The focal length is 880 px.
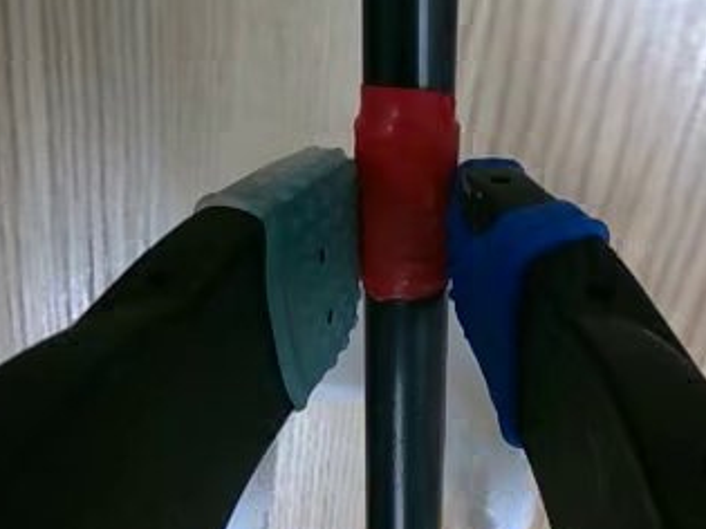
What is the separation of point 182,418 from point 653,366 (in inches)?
1.64

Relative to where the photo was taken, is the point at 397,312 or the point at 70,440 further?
the point at 397,312

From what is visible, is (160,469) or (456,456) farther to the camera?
(456,456)

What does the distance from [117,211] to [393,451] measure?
0.315 feet

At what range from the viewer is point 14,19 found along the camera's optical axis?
16.9 centimetres

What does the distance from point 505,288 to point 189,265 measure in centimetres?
3.2

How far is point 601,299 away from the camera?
0.278ft

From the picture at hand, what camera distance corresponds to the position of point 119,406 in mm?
74

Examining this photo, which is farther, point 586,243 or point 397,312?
point 397,312

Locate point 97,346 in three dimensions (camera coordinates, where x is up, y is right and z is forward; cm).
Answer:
(-0.7, -2.1, 7.8)

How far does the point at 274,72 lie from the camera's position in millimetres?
176

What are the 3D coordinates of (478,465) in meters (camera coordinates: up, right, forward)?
(-0.036, 0.023, 0.163)

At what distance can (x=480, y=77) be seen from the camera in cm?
17.7

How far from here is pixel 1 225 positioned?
7.63 inches

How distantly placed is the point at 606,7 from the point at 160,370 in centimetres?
12.7

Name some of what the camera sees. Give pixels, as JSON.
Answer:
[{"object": "red band", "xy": [406, 191]}]

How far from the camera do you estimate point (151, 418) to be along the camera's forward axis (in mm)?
77

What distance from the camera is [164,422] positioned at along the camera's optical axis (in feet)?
0.26
